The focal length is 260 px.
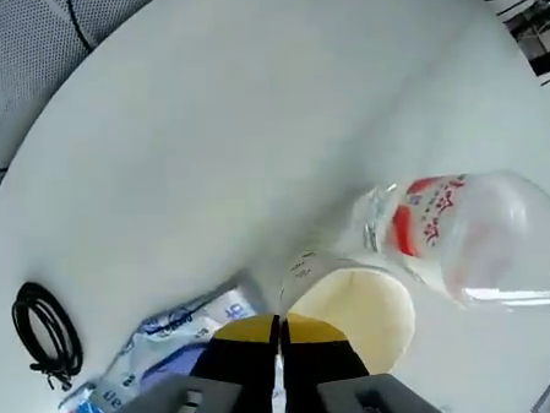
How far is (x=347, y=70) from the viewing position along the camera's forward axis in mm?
184

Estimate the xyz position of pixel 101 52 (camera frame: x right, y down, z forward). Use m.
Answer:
(-0.162, -0.142, 0.167)

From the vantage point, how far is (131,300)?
17.9 centimetres

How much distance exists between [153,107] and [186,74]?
3.7 cm

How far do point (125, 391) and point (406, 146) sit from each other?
0.34 m

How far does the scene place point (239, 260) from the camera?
184 mm

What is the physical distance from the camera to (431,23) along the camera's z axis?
18.8 cm

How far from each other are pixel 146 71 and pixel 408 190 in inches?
8.23

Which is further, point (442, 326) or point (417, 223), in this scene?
point (442, 326)

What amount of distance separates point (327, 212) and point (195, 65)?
0.15 meters

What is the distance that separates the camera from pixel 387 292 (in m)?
0.10

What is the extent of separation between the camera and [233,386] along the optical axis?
60 mm

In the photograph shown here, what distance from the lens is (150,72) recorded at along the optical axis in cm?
17.3

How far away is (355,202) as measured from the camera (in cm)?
18.8

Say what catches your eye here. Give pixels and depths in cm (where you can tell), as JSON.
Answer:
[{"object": "cream paper cup", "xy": [357, 314], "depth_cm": 10.0}, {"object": "coiled black cable", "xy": [47, 332]}]

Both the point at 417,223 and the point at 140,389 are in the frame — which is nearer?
the point at 417,223

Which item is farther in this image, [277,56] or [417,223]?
[277,56]

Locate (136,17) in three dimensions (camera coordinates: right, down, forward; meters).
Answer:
(-0.131, -0.176, 0.168)
